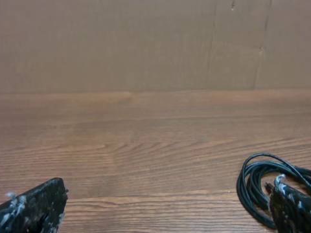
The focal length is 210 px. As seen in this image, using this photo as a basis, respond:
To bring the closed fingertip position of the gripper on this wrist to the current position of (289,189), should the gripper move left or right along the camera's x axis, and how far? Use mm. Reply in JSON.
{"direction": "right", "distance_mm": 47}

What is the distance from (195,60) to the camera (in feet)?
1.923

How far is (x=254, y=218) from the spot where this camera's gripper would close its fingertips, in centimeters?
22.6

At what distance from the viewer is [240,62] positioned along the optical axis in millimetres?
590

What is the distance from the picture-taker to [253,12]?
52.8 cm

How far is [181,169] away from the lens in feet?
1.116

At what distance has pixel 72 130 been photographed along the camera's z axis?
45.4 centimetres

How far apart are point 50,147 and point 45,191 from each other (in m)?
0.357

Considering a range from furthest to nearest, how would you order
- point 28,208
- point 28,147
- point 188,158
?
point 28,147 → point 188,158 → point 28,208

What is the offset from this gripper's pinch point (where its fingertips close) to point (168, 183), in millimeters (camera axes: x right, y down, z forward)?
(13, 68, 221)

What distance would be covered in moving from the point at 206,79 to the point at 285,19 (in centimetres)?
26.1

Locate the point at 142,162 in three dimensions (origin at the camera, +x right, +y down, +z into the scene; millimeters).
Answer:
(-21, 77, 360)

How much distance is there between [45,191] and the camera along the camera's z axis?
0.273 feet

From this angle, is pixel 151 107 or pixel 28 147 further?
pixel 151 107

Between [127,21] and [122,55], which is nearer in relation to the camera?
[127,21]

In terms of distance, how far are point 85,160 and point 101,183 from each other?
2.57 inches

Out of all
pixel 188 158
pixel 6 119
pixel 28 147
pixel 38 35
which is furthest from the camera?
pixel 38 35

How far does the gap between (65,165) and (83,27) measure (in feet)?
1.188

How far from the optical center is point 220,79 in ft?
2.010

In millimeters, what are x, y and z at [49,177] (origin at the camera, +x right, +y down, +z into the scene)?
(-165, 95, 337)

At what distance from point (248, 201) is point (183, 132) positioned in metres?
0.191

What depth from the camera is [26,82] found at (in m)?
0.617

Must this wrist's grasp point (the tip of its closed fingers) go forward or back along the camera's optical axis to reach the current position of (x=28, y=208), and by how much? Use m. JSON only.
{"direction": "back", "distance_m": 0.021}

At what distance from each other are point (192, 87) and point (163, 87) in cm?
8.5

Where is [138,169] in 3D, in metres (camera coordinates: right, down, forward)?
(-0.026, 0.086, 0.346)

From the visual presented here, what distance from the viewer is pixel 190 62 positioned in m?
0.590

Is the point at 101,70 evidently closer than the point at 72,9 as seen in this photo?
No
